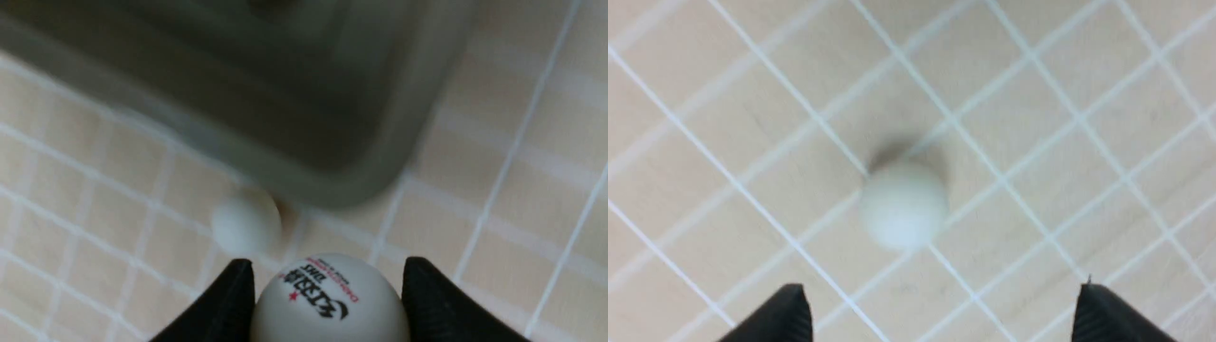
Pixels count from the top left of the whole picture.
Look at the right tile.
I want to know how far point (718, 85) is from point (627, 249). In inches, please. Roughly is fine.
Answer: 3 in
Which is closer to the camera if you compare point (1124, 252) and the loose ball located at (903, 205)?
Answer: The loose ball located at (903, 205)
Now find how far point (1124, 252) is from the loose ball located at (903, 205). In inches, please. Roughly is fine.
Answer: 5 in
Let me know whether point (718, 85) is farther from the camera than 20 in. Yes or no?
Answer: No
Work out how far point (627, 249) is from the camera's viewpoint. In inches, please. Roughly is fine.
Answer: 10 in
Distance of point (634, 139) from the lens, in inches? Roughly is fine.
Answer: 10 in
